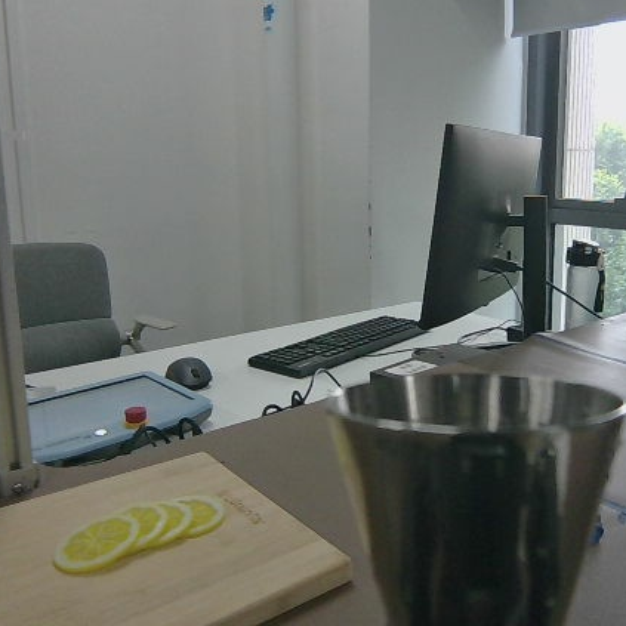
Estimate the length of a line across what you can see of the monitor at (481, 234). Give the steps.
True size ≈ 31.3 cm
Endpoints: (472, 311), (495, 132)
Apparent size = √((495 − 472)² + (311 − 132)²) = 180 px
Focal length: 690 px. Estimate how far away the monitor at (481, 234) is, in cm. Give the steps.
Depth = focal length × true size ÷ apparent size = 690 × 31.3 ÷ 180 = 120.0 cm
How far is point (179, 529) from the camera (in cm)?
51.3
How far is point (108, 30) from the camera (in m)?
2.46
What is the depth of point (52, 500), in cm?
56.7
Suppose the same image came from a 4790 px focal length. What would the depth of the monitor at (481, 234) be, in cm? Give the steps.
Depth = focal length × true size ÷ apparent size = 4790 × 31.3 ÷ 180 = 832.9 cm
